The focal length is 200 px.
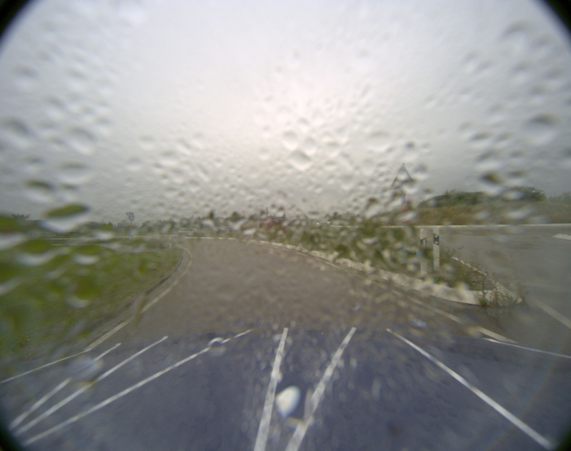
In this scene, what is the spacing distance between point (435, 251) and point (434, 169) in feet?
7.66

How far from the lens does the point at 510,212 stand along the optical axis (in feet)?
62.2

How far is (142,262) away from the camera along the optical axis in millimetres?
11407

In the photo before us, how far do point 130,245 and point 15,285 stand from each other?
18717 millimetres

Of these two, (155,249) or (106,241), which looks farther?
(106,241)

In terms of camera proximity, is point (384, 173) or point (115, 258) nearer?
point (384, 173)

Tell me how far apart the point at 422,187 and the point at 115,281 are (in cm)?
1075

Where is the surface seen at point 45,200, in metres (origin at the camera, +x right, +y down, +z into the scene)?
(-3.97, -0.44, 3.30)

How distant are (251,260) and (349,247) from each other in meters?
4.92

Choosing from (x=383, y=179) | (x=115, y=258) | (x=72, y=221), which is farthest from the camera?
(x=115, y=258)

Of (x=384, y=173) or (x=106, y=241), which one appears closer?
(x=384, y=173)

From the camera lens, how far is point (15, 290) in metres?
6.25

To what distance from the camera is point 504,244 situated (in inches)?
361

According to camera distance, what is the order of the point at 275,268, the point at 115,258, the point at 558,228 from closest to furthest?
the point at 275,268 < the point at 115,258 < the point at 558,228

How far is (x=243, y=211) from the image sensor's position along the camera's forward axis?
79.0 ft

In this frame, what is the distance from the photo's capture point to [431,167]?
18.4ft

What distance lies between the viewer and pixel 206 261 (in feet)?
34.1

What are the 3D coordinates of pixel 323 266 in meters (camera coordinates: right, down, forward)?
(1.37, 1.43, 7.47)

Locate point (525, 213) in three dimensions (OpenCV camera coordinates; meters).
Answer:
(21.31, -1.28, 17.93)

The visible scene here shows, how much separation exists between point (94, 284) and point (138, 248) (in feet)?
47.3

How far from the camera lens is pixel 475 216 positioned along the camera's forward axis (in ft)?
64.5

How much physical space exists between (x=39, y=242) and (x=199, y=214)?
52.0m

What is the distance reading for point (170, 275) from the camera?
774 cm
